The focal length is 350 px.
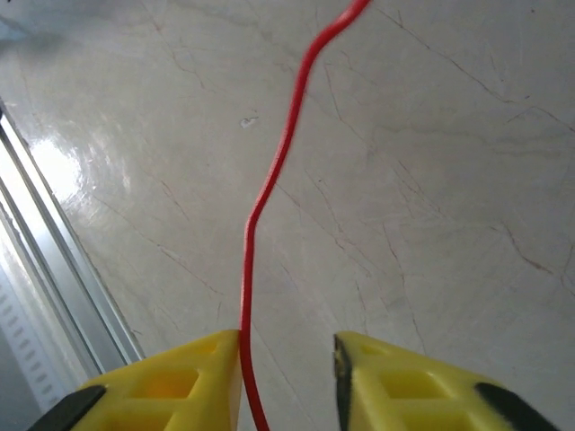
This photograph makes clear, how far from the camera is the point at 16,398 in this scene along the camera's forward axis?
31.7 centimetres

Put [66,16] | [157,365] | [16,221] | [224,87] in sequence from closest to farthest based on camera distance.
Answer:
[157,365]
[224,87]
[66,16]
[16,221]

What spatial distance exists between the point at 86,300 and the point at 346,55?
9.88 inches

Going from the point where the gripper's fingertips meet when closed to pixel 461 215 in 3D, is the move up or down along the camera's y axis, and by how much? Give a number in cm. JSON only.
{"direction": "up", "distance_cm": 3.6}

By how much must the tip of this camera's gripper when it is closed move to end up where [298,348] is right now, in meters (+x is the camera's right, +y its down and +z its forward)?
(0.007, 0.041, 0.110)

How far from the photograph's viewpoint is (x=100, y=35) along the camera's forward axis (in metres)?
0.241

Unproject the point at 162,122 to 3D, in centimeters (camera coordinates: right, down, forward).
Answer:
(-7.8, -6.1, 22.7)

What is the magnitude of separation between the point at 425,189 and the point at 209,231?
0.126m

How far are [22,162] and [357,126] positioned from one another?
0.272 m

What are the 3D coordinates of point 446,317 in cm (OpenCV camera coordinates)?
(7.9, 4.9, 17.0)

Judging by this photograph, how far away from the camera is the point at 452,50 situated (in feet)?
0.524

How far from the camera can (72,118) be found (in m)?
0.258

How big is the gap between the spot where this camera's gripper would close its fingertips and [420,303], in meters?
0.106

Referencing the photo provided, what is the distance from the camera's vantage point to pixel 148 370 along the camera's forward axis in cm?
7.0

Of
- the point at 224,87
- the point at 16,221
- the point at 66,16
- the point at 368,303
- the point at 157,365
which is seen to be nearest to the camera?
the point at 157,365

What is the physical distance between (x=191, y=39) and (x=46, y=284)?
0.226 m

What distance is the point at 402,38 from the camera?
0.550 ft

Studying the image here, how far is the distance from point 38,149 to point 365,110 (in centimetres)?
25.5

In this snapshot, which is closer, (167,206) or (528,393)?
(528,393)

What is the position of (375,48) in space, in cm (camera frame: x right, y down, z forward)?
(4.6, -8.3, 17.3)

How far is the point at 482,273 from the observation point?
163mm

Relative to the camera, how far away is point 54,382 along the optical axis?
0.292m

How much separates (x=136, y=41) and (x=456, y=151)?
0.207m

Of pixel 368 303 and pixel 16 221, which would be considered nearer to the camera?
pixel 368 303

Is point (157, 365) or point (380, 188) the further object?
point (380, 188)

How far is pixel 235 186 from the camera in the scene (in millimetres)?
210

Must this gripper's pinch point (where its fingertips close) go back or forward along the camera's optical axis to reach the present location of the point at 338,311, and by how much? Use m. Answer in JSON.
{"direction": "forward", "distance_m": 0.099}
